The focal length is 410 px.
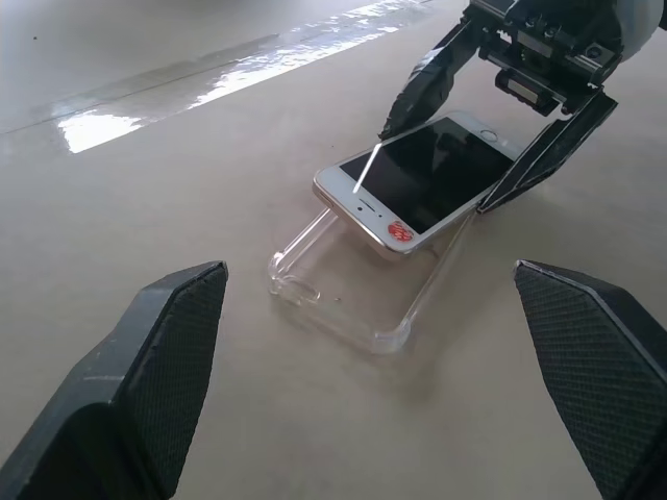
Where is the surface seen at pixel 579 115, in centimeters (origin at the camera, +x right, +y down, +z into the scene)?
(11.0, -6.1, 18.1)

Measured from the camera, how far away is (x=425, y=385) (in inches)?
5.41

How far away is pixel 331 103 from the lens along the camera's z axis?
264mm

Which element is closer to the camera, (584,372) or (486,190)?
(584,372)

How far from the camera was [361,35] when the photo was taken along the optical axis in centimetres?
33.6

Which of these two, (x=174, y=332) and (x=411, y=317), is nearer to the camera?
(x=174, y=332)

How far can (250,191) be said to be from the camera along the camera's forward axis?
202mm

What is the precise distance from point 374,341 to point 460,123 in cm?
13.9

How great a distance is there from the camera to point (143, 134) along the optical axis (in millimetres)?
226

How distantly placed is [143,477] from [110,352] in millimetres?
19

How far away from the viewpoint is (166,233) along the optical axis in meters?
0.177

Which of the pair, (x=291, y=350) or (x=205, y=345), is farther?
(x=291, y=350)

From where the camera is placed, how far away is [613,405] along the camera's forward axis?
2.59 inches

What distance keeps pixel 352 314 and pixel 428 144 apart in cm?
9.9

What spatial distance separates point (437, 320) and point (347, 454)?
61mm

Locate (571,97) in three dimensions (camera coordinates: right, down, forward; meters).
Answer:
(0.112, -0.073, 0.192)

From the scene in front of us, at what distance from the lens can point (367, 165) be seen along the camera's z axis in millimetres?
186
